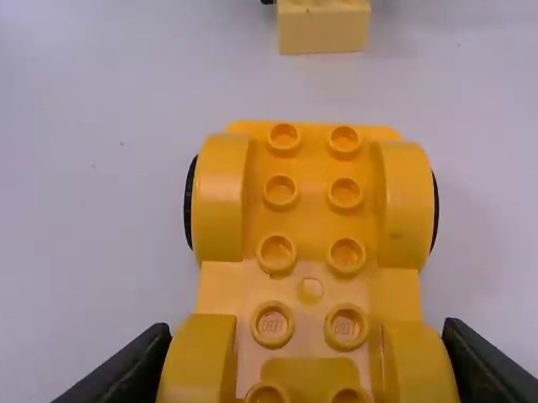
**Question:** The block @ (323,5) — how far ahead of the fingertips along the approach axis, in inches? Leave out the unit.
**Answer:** 3.3

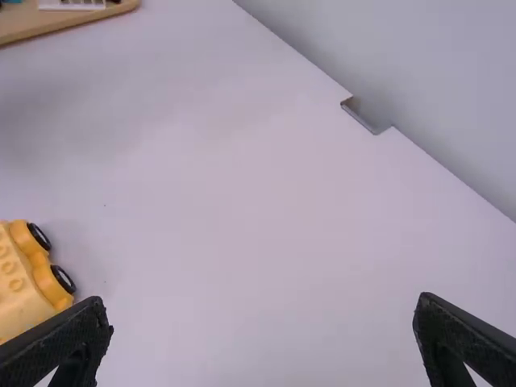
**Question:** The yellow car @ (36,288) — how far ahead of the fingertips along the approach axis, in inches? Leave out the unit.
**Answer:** 3.9

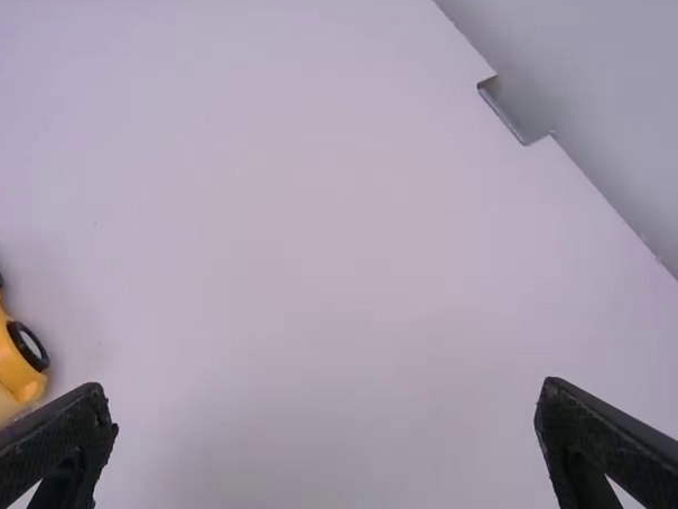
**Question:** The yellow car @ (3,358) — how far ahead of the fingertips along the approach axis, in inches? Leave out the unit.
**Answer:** 2.9

